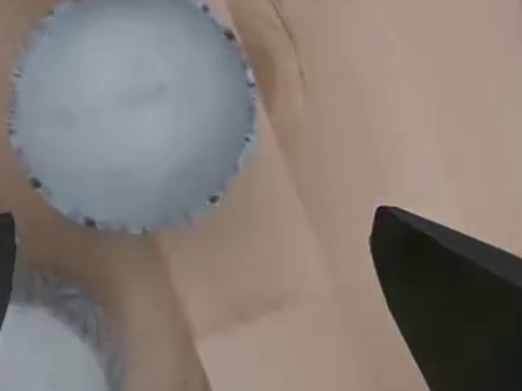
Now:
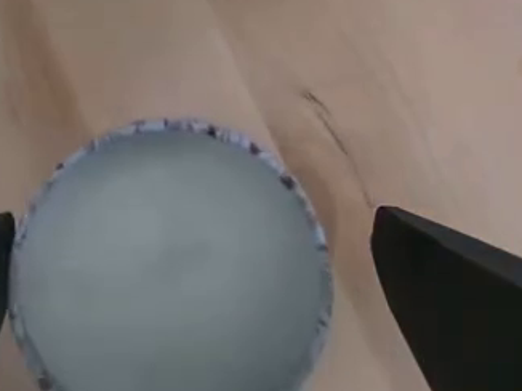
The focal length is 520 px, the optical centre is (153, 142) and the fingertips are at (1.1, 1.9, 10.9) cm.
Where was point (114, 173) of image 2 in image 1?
[95, 23]
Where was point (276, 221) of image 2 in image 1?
[217, 68]
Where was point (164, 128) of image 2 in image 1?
out of view
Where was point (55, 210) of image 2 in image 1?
[46, 51]
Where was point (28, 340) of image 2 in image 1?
[21, 152]
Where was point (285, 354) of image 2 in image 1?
[218, 164]
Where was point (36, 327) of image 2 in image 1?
[28, 143]
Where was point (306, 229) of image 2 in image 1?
[239, 70]
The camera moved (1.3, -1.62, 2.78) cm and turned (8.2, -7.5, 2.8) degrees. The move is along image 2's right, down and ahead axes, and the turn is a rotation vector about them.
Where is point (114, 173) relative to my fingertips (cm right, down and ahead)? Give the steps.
Same point in image 1: (95, 23)
Lens distortion: small
Without the rotation = (95, 23) rotated by (-8.2, 7.5, -2.8) degrees = (160, 101)
Shift in y = 101 − 173 = -72 px
Pixels from centre = 101 − 142 = -41 px
Depth = (focal length × move down − pixels from centre × move ahead) / shift = (520 × (-1.62) − (-41) × 2.78) / (-72) = (-842.4 − (-113.98)) / (-72) = -728.42 / (-72) = 10.1 cm
Right of the camera = (x − centre x) × depth / focal length = (114 − 153) × 10.1 / 520 = -0.8 cm
Down from the camera = (y − centre y) × depth / focal length = (173 − 142) × 10.1 / 520 = 0.6 cm
From the fingertips = (right, down, depth) − fingertips = (-0.8, 0.6, 10.1) − (1.1, 1.9, 10.9) = (-1.9, -1.3, -0.8) cm
Is that point where the fingertips would close? maybe
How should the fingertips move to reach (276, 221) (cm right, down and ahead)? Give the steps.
Same point in image 1: (217, 68)
Lens distortion: small
Without the rotation = (217, 68) rotated by (-8.2, 7.5, -2.8) degrees = (285, 137)
Shift in y = 137 − 221 = -84 px
Pixels from centre = 137 − 142 = -5 px
Depth = (focal length × move down − pixels from centre × move ahead) / shift = (520 × (-1.62) − (-5) × 2.78) / (-84) = (-842.4 − (-13.9)) / (-84) = -828.5 / (-84) = 9.9 cm
Right of the camera = (x − centre x) × depth / focal length = (276 − 153) × 9.9 / 520 = 2.3 cm
Down from the camera = (y − centre y) × depth / focal length = (221 − 142) × 9.9 / 520 = 1.5 cm
From the fingertips = (right, down, depth) − fingertips = (2.3, 1.5, 9.9) − (1.1, 1.9, 10.9) = (1.2, -0.4, -1.0) cm
Is that point where the fingertips would close? yes
